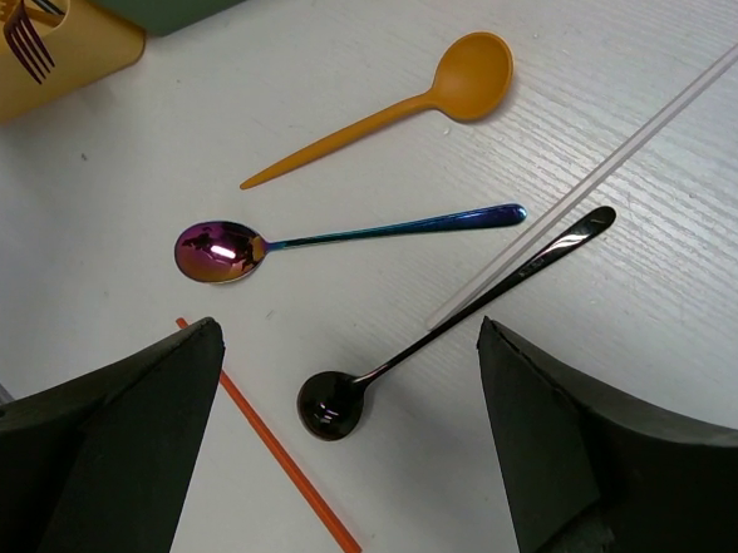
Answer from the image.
Distance (the gold spoon @ (395, 112), the red chopstick @ (276, 450)) ... 21.5 centimetres
depth to the black spoon @ (458, 312) ... 26.3 centimetres
distance from camera to the gold spoon @ (395, 112) ... 27.1 centimetres
the spot at (697, 273) z-depth ... 22.3 centimetres
true distance the iridescent spoon @ (333, 237) to the silver chopstick @ (621, 156) ... 15.7 centimetres
